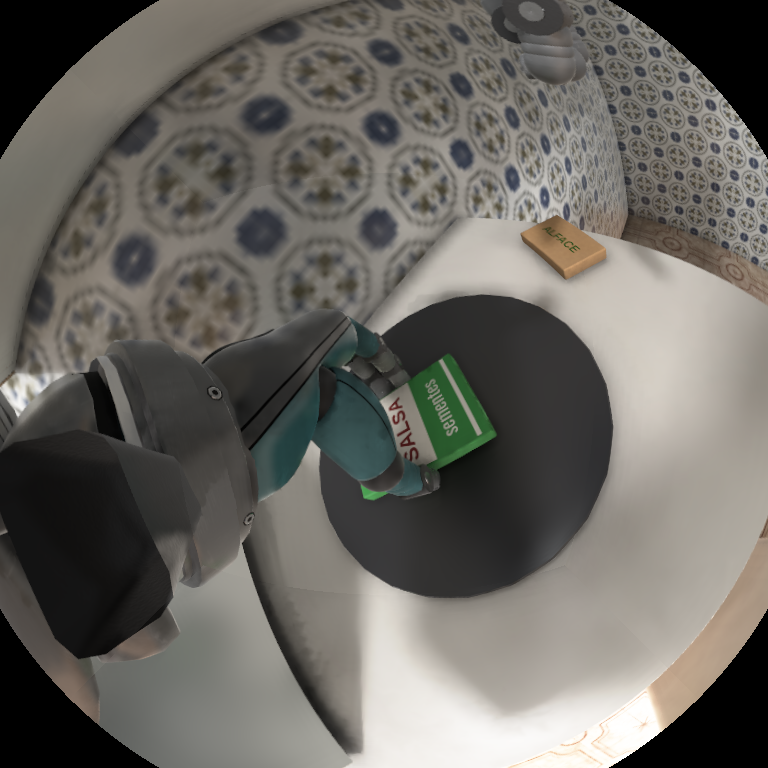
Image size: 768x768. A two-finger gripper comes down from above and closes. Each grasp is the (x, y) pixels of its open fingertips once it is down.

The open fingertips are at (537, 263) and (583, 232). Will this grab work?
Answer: Yes

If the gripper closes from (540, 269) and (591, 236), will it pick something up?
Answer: Yes

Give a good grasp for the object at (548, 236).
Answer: [[517, 251], [576, 224]]

